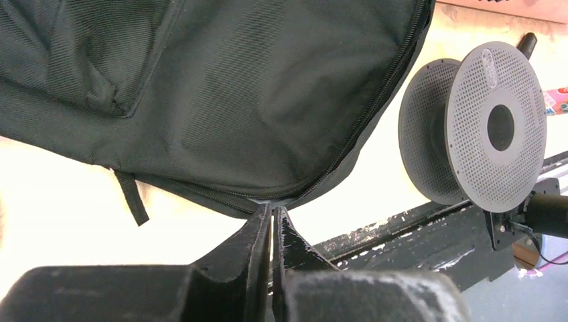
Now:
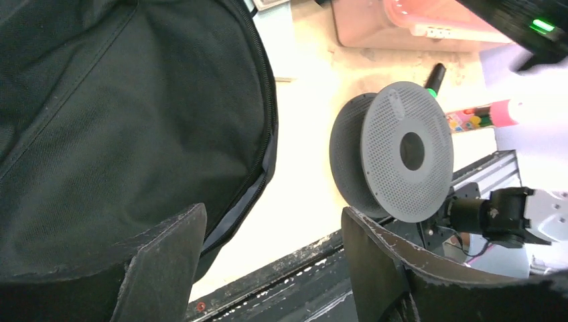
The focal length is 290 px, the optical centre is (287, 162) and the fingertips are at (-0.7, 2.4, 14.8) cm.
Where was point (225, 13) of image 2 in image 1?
out of view
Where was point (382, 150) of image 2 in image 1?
[468, 121]
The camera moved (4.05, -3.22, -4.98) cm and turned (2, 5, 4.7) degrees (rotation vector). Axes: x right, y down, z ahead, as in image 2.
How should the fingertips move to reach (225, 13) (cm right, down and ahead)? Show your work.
Match in image 1: out of view, so can't triangulate
Estimated depth ≈ 25.6 cm
Right of the camera = (x − centre x) × depth ÷ focal length = (225 − 287) × 25.6 ÷ 290 = -5.5 cm
Down from the camera = (y − centre y) × depth ÷ focal length = (13 − 162) × 25.6 ÷ 290 = -13.2 cm
Offset = (right, down, depth) − fingertips = (-5.5, -13.2, 25.6) − (-0.7, 2.4, 14.8) = (-4.8, -15.6, 10.8) cm
Is that point where the fingertips would close? no
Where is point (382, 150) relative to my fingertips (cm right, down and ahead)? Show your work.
Match in image 1: (468, 121)
Lens distortion: small
Corrected for the turn = (468, 121) rotated by (-2, -5, -4.7) degrees = (431, 120)
Disparity in x = 431 − 382 = 49 px
Pixels from centre = 431 − 287 = 144 px
Depth = (focal length × move right − pixels from centre × move ahead) ÷ disparity = (290 × 4.05 − 144 × (-4.98)) ÷ 49 = (1174.5 − (-717.12)) ÷ 49 = 1891.62 ÷ 49 = 38.6 cm
Right of the camera = (x − centre x) × depth ÷ focal length = (382 − 287) × 38.6 ÷ 290 = 12.6 cm
Down from the camera = (y − centre y) × depth ÷ focal length = (150 − 162) × 38.6 ÷ 290 = -1.6 cm
Offset = (right, down, depth) − fingertips = (12.6, -1.6, 38.6) − (-0.7, 2.4, 14.8) = (13.3, -4.0, 23.8) cm
Is that point where the fingertips would close? no
